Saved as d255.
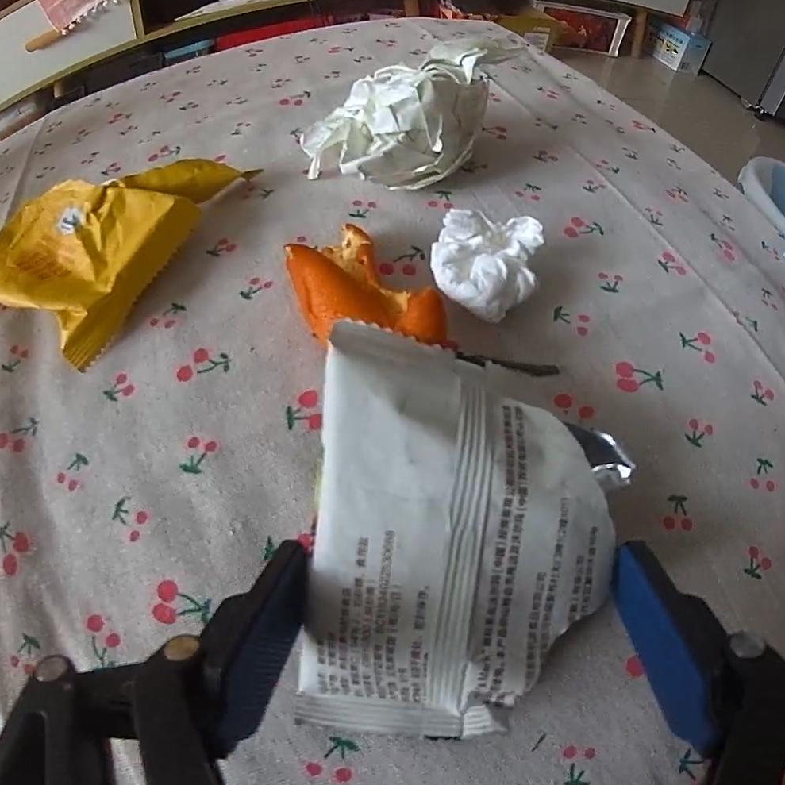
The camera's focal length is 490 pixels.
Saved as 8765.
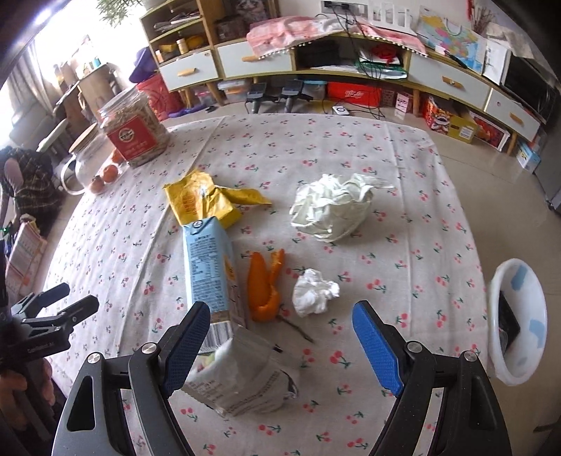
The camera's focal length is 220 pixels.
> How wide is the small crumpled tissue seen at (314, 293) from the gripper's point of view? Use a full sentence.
The real width of the small crumpled tissue seen at (314, 293) is roughly 1.4 in.
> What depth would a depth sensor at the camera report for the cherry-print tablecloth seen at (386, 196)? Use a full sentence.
The distance from the camera to the cherry-print tablecloth seen at (386, 196) comes out to 9.1 in.
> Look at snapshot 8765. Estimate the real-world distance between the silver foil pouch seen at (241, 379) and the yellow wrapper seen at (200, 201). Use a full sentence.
In the real scene, the silver foil pouch seen at (241, 379) and the yellow wrapper seen at (200, 201) are separated by 7.9 in, point to point.
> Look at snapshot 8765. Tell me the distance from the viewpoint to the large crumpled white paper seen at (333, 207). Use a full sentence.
From where the picture was taken, the large crumpled white paper seen at (333, 207) is about 6.9 in away.
